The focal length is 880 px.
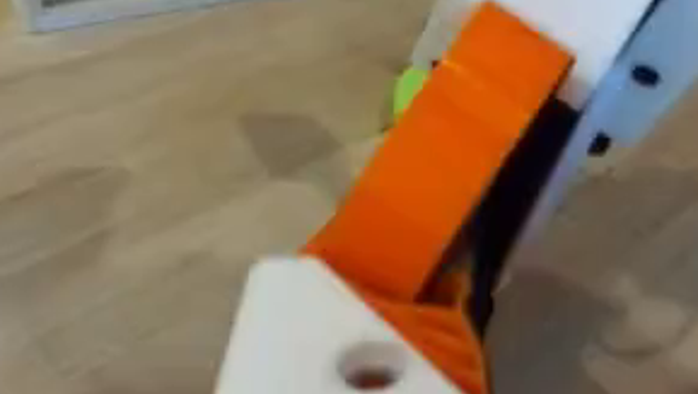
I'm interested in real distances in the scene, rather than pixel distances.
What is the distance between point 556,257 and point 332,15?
8.83 inches

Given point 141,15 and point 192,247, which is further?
point 141,15

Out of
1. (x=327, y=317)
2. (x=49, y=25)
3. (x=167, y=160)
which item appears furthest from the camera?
(x=49, y=25)

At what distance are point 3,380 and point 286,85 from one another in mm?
206

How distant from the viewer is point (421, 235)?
0.147 m

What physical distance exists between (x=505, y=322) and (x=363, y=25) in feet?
0.768

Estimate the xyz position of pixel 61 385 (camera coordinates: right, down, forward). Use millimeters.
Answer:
(-100, 66, 337)

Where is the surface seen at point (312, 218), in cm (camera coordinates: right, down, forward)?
(-1.5, 0.9, 40.5)

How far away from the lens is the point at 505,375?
34.4cm

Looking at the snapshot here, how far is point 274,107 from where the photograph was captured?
46.5 cm

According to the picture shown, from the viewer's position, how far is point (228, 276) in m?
0.377

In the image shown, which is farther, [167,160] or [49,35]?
[49,35]

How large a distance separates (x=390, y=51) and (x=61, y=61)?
173mm

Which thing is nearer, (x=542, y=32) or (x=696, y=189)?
(x=542, y=32)

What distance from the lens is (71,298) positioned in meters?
0.366

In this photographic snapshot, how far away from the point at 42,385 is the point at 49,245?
0.070m

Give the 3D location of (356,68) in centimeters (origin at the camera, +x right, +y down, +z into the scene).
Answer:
(0.5, -7.2, 49.4)

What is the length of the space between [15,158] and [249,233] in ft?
0.376

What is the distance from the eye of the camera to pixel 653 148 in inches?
17.95

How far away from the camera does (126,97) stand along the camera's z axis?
46.3 centimetres

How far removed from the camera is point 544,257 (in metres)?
0.393

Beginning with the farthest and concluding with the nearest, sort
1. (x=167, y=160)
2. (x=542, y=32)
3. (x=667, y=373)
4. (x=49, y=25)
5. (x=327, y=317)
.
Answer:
(x=49, y=25) > (x=167, y=160) > (x=667, y=373) > (x=542, y=32) > (x=327, y=317)

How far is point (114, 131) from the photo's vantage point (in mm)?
443
